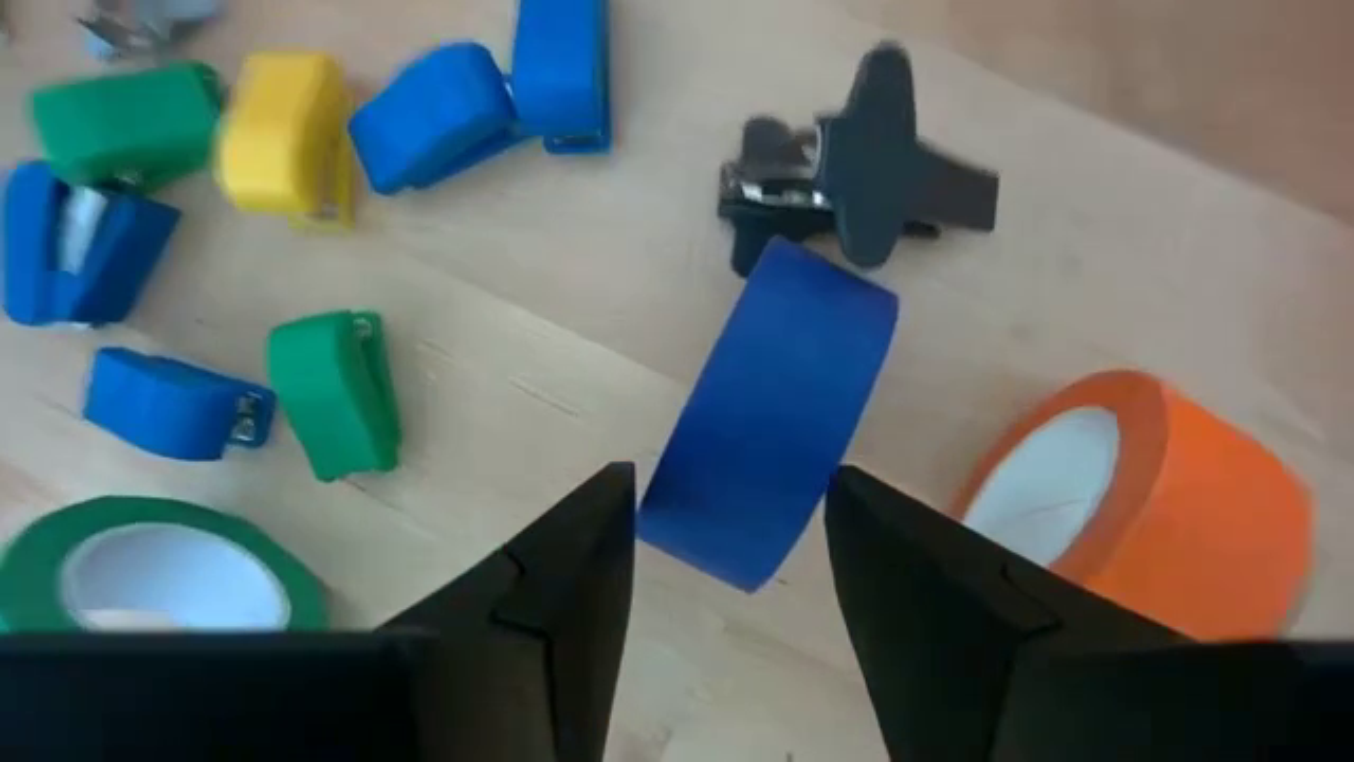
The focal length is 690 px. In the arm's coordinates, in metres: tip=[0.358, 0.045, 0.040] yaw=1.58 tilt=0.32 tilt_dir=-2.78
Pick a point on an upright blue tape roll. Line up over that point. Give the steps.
Upright blue tape roll: pixel (764, 413)
Where the gripper would land: (741, 496)
Error right in the image ≈ 0.004 m
Error up in the image ≈ 0.014 m
Image right, in the arm's axes = (cos(yaw), sin(yaw)) = (cos(1.58), sin(1.58)) = (-0.009, 1.000)
Image up, in the arm's axes = (-sin(yaw), cos(yaw)) = (-1.000, -0.009)
Move = error right × image right + error up × image up = 0.004 × (-0.009, 1.000) + 0.014 × (-1.000, -0.009) = (-0.014, 0.004) m
Goal = tip + move = (0.358, 0.045) + (-0.014, 0.004) = (0.344, 0.049) m
Distance to move = √((-0.014)² + 0.004²) = 0.015 m
Lined up to begin with (within 0.02 m)? 0.015 < 0.02, so yes
